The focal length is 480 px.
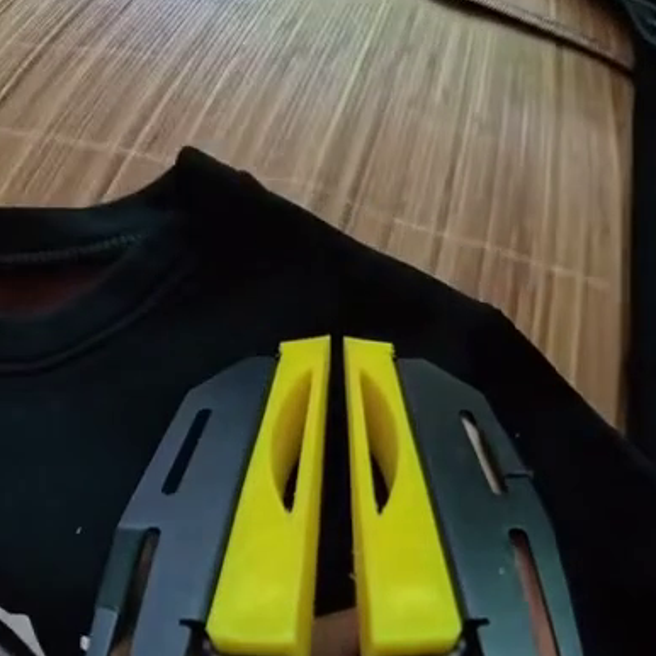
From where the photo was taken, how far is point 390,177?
0.220m

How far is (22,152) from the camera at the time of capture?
0.213 meters

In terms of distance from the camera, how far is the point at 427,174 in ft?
0.731

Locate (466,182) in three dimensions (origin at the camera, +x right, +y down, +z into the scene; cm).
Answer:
(6.8, -7.2, 22.4)

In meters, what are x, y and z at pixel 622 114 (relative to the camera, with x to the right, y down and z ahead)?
(0.195, -0.146, 0.267)

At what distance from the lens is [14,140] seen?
0.215 meters

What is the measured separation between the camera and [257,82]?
23.6 centimetres

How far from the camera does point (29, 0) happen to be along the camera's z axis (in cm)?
26.0

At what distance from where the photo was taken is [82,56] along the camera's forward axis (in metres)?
0.239

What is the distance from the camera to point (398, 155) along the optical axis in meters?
0.225

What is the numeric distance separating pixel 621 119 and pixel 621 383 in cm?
18.6

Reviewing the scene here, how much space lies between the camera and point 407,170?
0.729ft

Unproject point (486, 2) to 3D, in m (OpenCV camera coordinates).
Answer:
(0.113, -0.238, 0.292)
